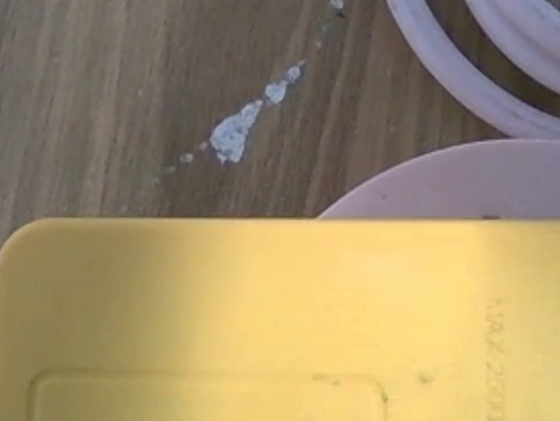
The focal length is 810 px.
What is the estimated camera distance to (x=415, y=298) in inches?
2.76

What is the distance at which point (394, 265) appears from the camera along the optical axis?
0.071m

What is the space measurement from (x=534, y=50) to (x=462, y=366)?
100mm

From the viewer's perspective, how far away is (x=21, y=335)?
73 millimetres

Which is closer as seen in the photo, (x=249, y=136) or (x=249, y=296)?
(x=249, y=296)

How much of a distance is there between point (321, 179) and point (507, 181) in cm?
4.2

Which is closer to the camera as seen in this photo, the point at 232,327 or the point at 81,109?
the point at 232,327

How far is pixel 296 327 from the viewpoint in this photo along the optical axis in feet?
0.232

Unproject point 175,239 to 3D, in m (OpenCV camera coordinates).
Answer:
(-0.009, 0.003, 0.073)

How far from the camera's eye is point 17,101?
169 millimetres

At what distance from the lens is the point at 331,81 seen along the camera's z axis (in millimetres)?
164

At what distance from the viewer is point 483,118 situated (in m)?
0.159

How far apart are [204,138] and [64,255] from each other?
0.304ft

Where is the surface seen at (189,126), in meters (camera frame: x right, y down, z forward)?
(-0.018, -0.017, 0.165)

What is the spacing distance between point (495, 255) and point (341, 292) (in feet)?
0.045

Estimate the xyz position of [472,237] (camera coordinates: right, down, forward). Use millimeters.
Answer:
(17, 2, 70)

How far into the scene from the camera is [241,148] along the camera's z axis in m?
0.163

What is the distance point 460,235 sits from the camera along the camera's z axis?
0.231 ft

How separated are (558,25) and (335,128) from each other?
0.047 m

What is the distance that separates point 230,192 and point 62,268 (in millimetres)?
90
